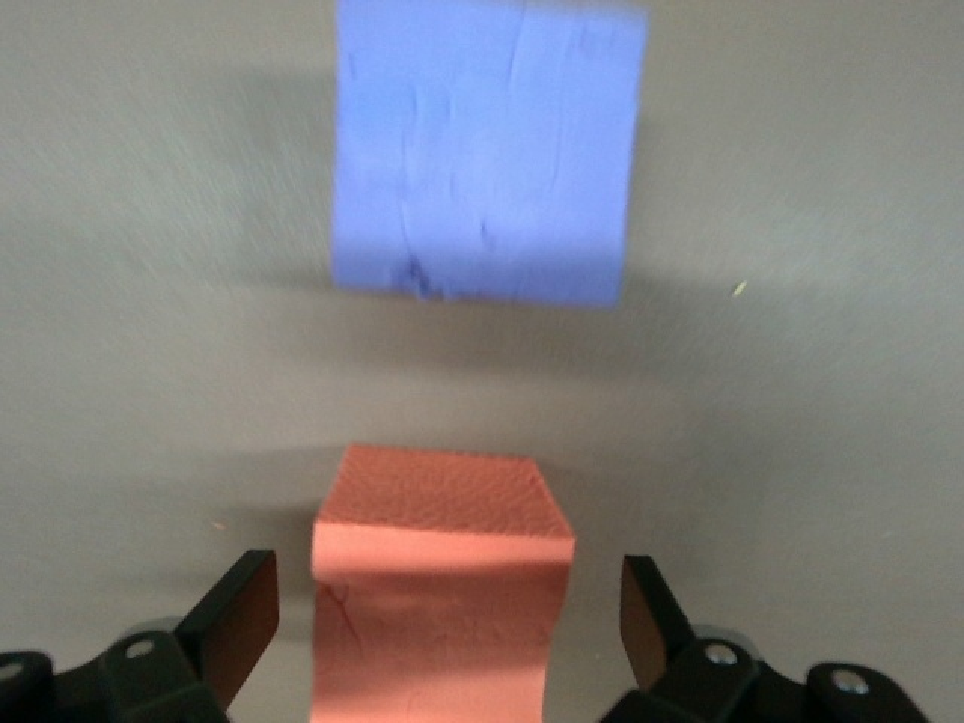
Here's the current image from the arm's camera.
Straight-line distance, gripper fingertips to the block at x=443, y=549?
0.041 meters
